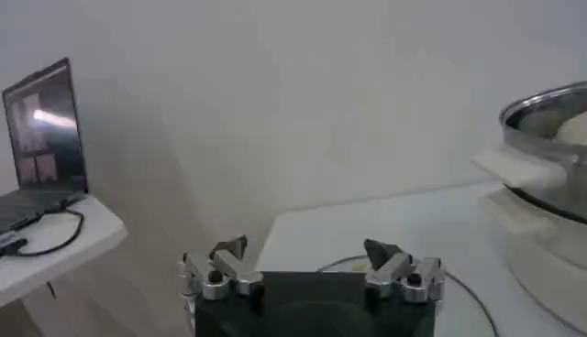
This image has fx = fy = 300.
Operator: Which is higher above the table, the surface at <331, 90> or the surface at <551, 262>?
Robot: It's the surface at <331, 90>.
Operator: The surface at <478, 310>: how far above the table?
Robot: Its height is 0.000 m.
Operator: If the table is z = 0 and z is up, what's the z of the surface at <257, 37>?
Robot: Its height is 0.413 m.
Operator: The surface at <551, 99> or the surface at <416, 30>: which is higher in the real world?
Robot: The surface at <416, 30> is higher.
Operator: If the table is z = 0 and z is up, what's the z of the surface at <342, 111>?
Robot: It's 0.219 m up.
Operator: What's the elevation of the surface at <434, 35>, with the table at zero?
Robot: Its height is 0.320 m.
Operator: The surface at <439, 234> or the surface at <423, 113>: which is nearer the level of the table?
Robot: It's the surface at <439, 234>.
